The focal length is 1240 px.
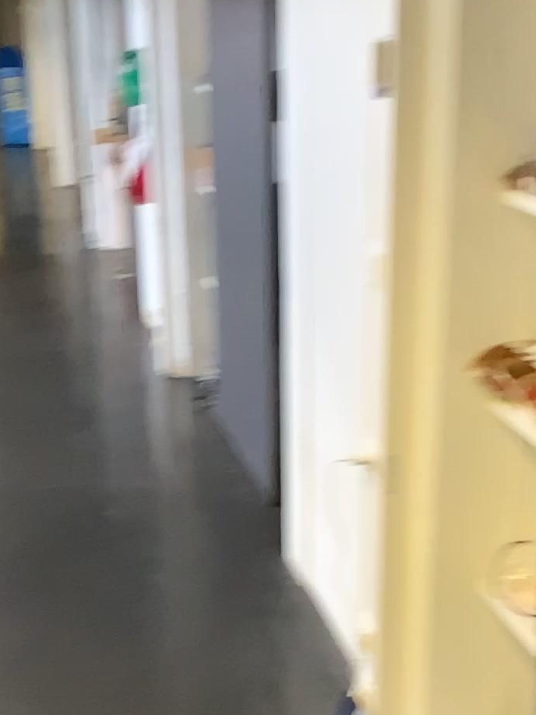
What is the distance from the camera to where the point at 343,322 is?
2989 millimetres

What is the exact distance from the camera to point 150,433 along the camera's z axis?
15.9 ft

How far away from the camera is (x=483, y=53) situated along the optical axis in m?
2.26

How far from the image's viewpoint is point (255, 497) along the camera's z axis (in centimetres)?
419

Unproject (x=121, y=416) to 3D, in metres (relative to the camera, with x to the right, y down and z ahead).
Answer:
(-0.59, 0.24, 5.04)

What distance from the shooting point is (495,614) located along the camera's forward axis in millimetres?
2540

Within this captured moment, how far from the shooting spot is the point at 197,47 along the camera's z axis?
500 centimetres

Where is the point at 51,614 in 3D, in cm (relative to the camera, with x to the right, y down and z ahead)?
(-59, 70, 339)

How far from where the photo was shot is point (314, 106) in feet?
10.4

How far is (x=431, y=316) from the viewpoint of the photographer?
2385 mm

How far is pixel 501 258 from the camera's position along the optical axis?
236 cm

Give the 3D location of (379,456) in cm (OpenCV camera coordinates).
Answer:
(23, 20, 254)
